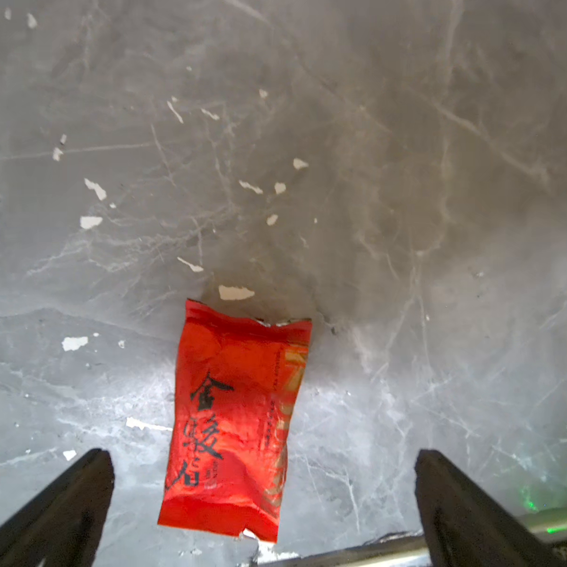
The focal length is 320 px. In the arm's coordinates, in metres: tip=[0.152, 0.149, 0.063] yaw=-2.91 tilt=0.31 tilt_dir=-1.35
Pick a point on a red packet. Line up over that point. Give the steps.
Red packet: pixel (240, 363)
Where the gripper would land: (259, 401)
Error right in the image ≈ -0.008 m
Error up in the image ≈ 0.013 m
Image right, in the arm's axes = (cos(yaw), sin(yaw)) = (cos(-2.91), sin(-2.91)) = (-0.973, -0.230)
Image up, in the arm's axes = (-sin(yaw), cos(yaw)) = (0.230, -0.973)
Move = error right · image right + error up · image up = -0.008 · (-0.973, -0.230) + 0.013 · (0.230, -0.973) = (0.011, -0.011) m
Goal = tip + move = (0.152, 0.149) + (0.011, -0.011) = (0.163, 0.138) m
Length of the move = √(0.011² + (-0.011)²) = 0.016 m
Lined up before moving (within 0.02 m)? 0.016 < 0.02, so yes
